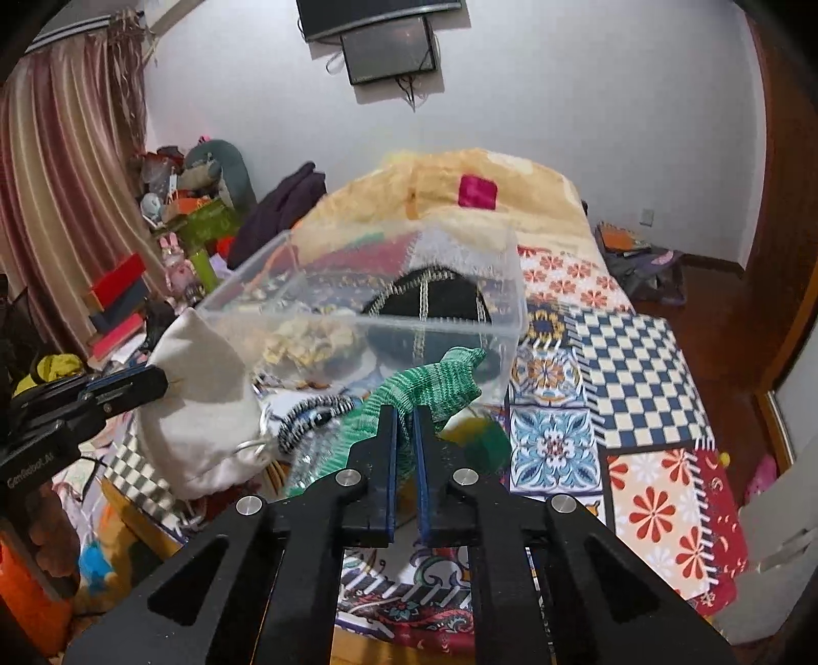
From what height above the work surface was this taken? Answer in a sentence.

The camera is at 7.3 inches.

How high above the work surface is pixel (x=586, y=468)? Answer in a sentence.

Its height is 0.0 inches.

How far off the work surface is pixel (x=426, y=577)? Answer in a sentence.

Its height is 0.0 inches.

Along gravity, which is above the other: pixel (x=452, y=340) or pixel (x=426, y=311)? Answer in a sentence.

It's pixel (x=452, y=340).

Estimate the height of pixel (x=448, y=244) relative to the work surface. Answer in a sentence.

Its height is 1.9 inches.

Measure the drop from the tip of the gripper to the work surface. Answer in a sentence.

The drop is 2.9 inches.

